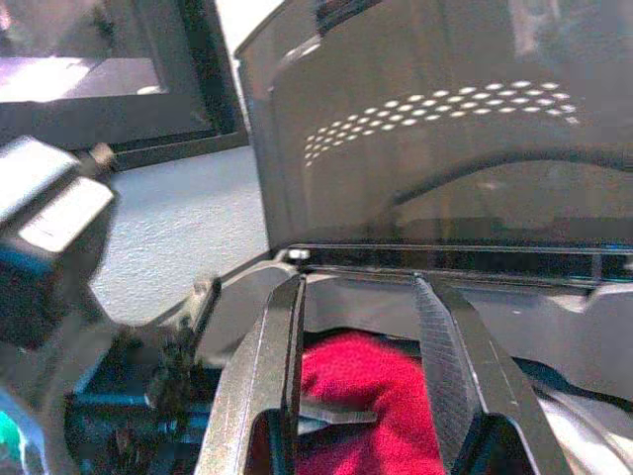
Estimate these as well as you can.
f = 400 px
farther one between the point at (492, 453) and the point at (521, 147): The point at (521, 147).
farther from camera (the point at (328, 282) vs the point at (151, 16)): The point at (151, 16).
viewer distance to the point at (448, 390): 81 millimetres.
camera depth of the point at (597, 148): 289 millimetres.
the point at (596, 332) depth: 286 millimetres.
range the point at (521, 147) to the point at (151, 16): 575 millimetres.
point-to-point distance the point at (596, 332)–the point at (448, 390): 271 millimetres.
